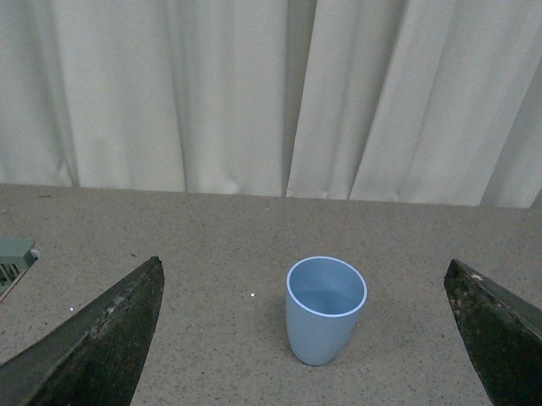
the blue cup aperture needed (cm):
7
